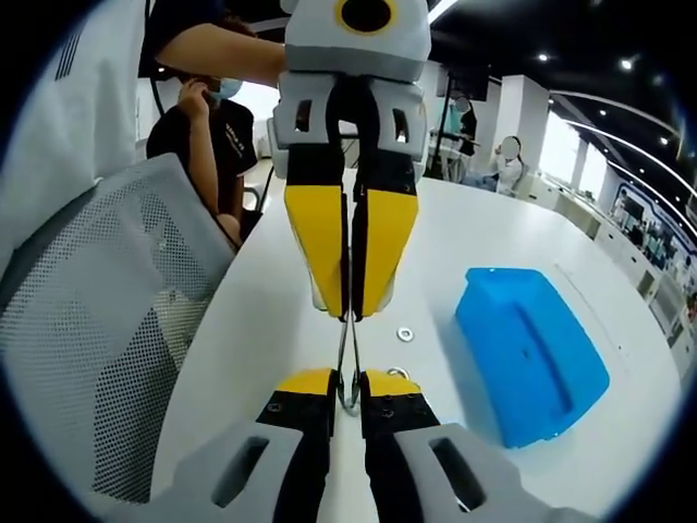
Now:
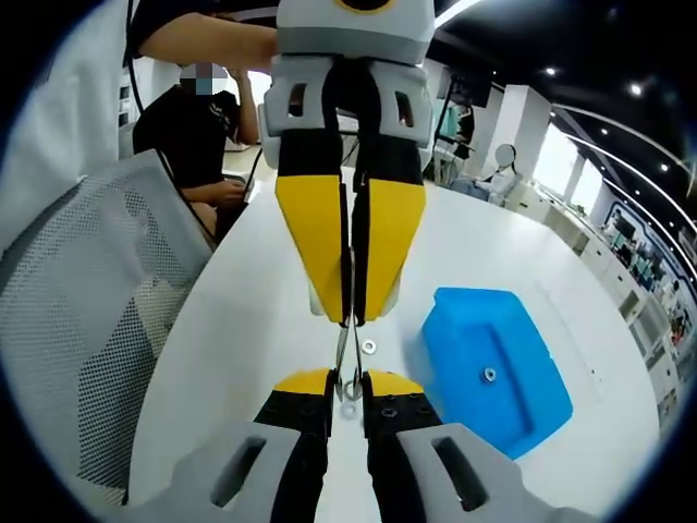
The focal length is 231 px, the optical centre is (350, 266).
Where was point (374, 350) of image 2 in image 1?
[411, 337]
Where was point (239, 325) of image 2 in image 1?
[268, 322]
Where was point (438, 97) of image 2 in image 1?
[437, 95]
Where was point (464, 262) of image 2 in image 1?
[485, 249]
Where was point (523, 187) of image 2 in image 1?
[530, 179]
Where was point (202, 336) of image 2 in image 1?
[229, 335]
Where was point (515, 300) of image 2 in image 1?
[542, 278]
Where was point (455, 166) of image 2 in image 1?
[462, 163]
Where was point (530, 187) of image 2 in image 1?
[538, 178]
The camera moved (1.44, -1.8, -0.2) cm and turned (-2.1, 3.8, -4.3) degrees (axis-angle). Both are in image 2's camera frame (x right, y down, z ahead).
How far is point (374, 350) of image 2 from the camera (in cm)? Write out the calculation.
Same point in image 1: (411, 337)
Lens distortion: small
Without the rotation = (411, 337) rotated by (2.1, -3.8, 4.3) degrees = (389, 331)
Parallax in y = 331 - 350 = -19 px
Pixels from centre = 331 - 266 = 65 px
Depth = (focal length · move down - pixels from centre · move ahead) / parallax = (231 · (-1.8) - 65 · (-0.2)) / (-19) = (-415.8 - (-13)) / (-19) = -402.8 / (-19) = 21.2 cm
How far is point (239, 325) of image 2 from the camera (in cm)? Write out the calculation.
Same point in image 1: (268, 322)
Lens distortion: too large to triangulate
Depth by eye ≈ 19.3 cm
